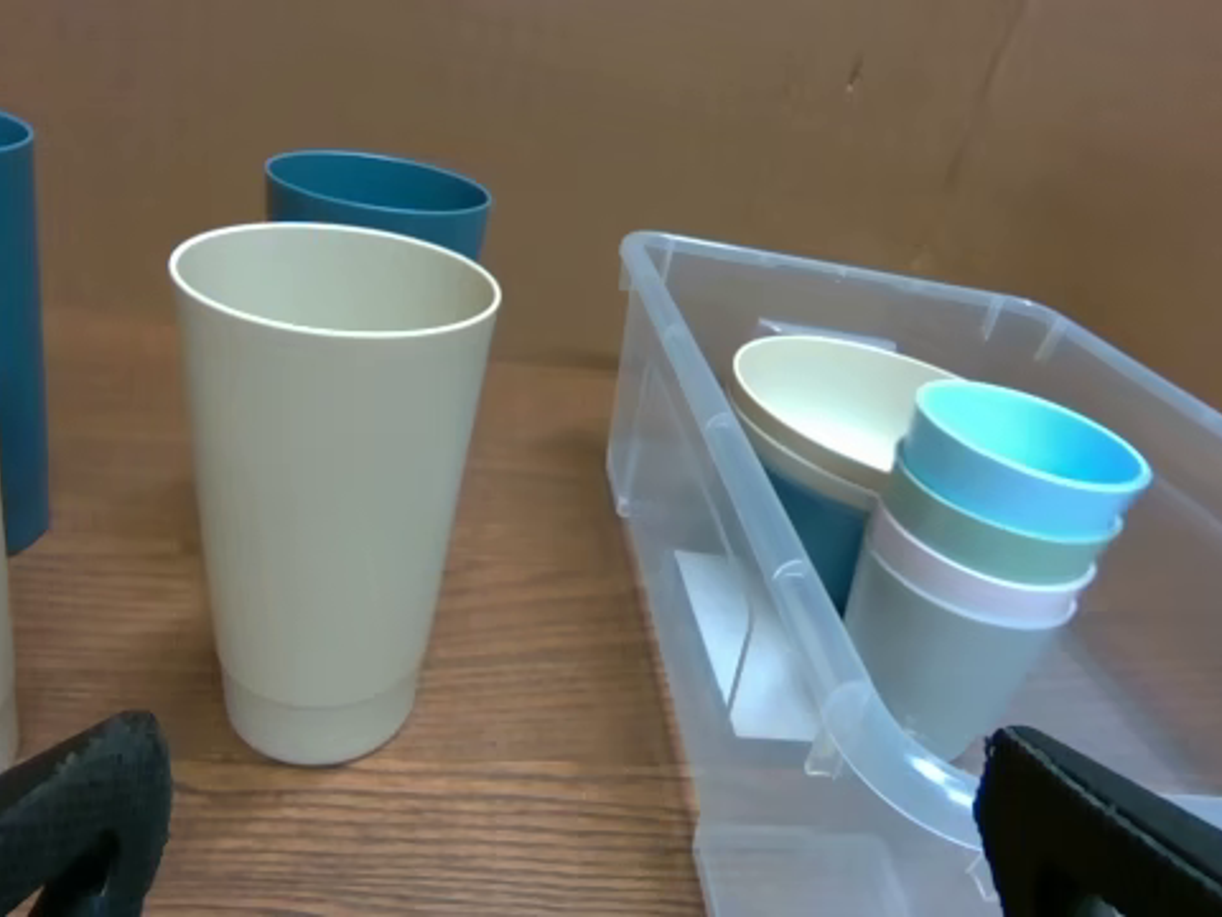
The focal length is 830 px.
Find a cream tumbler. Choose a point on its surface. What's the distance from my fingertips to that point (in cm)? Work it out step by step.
Where the fingertips would meet: pixel (572, 754), depth ≈ 9.5 cm
Cream tumbler: pixel (332, 559), depth ≈ 23.4 cm
Forward = object depth - fingertip depth = 23.4 - 9.5 = 13.9 cm
Right of the fingertips ≈ -7.0 cm
Down from the fingertips ≈ -0.6 cm
Total distance = √(forward² + right² + down²) = √(13.9² + (-7.0)² + (-0.6)²) = 15.6 cm
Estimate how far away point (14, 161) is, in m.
0.281
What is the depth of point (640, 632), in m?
0.381
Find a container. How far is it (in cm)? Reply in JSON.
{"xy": [1207, 678], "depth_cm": 36.3}
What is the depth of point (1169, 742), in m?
0.377
